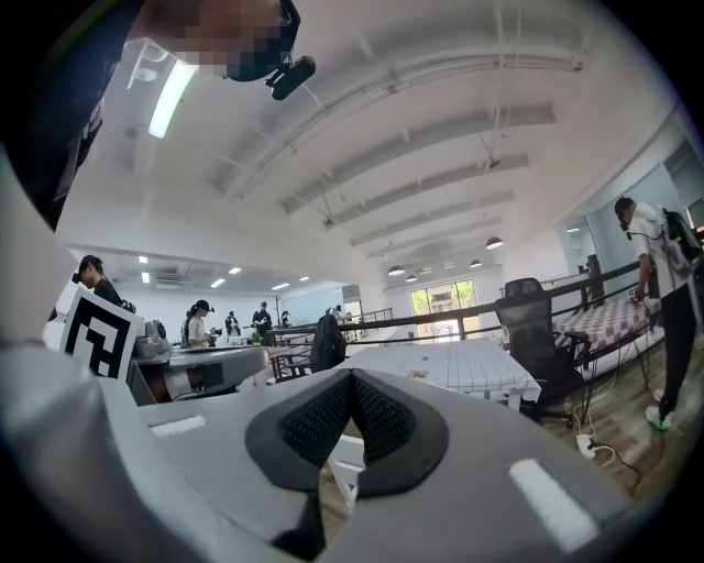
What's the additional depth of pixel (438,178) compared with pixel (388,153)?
about 0.82 m
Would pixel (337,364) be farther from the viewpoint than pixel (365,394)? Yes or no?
yes
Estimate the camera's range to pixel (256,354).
about 0.13 m
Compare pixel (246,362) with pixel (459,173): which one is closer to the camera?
pixel (246,362)
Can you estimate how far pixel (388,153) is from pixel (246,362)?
about 3.23 m
